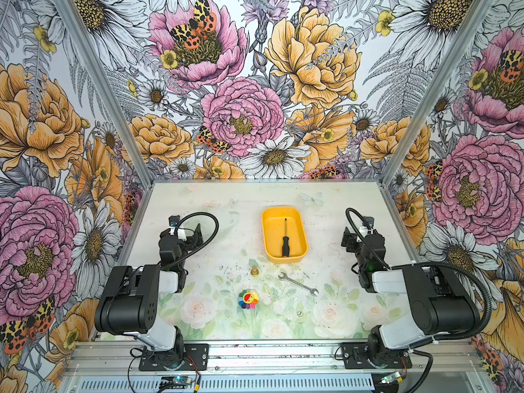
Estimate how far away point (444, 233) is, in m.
0.894
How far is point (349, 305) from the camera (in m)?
0.861
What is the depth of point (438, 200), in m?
0.922
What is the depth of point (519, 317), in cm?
64.0
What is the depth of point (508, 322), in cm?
66.8
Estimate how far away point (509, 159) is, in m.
0.664
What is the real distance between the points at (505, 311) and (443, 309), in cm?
41.6
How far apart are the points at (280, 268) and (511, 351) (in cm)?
67.1
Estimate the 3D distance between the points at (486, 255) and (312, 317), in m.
0.549
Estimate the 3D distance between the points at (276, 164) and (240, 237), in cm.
40.7
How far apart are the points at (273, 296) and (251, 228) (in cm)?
30.6
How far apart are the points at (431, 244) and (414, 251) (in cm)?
9.5
